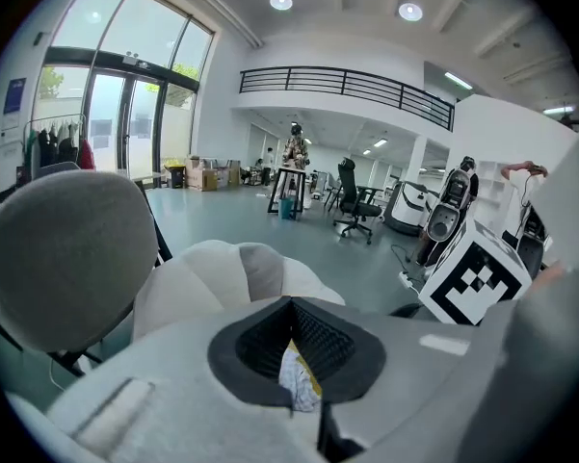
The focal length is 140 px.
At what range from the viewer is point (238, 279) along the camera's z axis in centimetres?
52.0

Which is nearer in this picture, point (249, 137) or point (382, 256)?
point (382, 256)

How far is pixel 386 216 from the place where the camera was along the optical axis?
274.5cm

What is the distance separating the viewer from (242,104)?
3046mm

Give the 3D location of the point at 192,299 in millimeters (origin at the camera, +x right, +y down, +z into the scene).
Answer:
(-265, 189, 334)

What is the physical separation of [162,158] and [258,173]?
3425mm

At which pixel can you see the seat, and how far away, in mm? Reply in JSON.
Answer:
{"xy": [218, 271], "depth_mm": 456}

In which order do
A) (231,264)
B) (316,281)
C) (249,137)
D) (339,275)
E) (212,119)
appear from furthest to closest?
1. (249,137)
2. (212,119)
3. (339,275)
4. (316,281)
5. (231,264)

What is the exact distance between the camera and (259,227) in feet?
5.50

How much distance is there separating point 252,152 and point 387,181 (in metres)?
5.79

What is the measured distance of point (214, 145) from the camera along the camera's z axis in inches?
127.43

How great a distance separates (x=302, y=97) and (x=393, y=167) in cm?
486.9

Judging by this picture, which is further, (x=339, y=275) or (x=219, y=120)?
(x=219, y=120)

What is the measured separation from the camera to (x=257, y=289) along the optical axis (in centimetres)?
58.4

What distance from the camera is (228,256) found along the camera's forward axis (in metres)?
0.53

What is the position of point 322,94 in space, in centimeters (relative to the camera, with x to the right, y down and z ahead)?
(75.4, -311.9, 251.8)

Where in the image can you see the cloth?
[299, 380]

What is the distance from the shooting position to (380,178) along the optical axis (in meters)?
5.57

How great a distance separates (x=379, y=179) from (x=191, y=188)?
6872 mm
